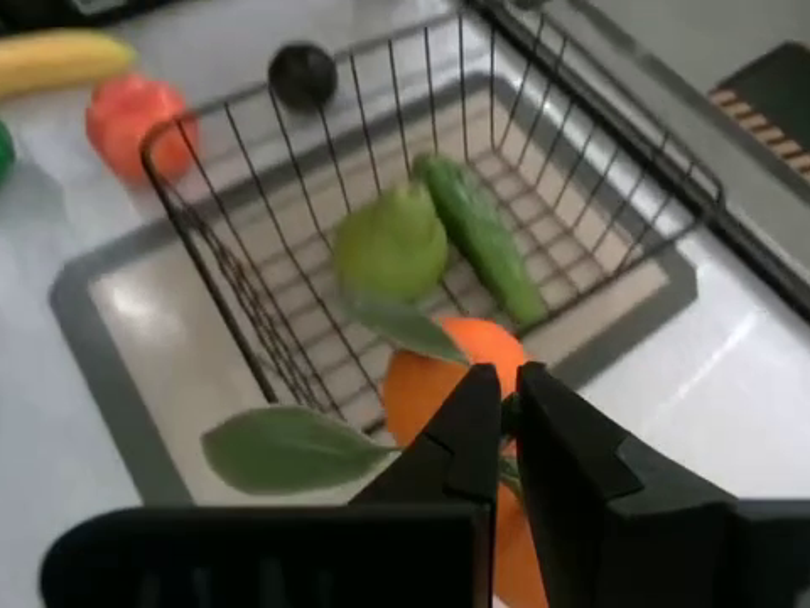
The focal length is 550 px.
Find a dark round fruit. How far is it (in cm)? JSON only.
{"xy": [302, 73], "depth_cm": 44.6}
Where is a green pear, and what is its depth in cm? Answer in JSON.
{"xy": [392, 235], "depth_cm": 35.1}
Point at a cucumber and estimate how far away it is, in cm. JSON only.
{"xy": [481, 238], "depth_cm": 40.0}
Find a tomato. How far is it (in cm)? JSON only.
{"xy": [137, 102], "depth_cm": 40.0}
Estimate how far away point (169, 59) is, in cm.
50.2
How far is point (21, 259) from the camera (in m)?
0.40
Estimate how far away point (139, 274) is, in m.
0.40
